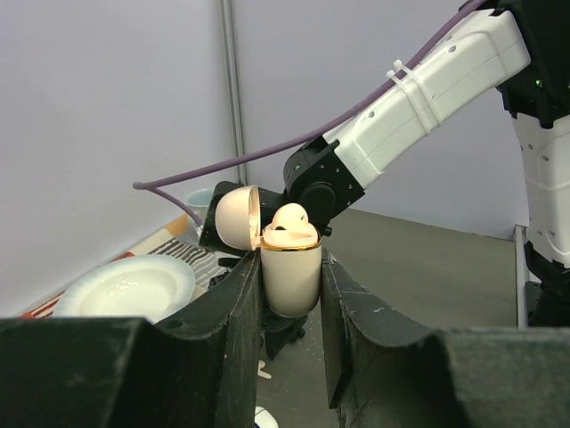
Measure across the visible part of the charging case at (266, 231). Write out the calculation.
Physical size ~ 5.1 cm
Opposite edges: (236, 189), (317, 301)
Apparent size = sqrt((317 - 236)**2 + (301 - 189)**2) = 138 px
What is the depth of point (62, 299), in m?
0.532
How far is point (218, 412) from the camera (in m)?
0.067
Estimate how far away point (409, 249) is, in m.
0.696
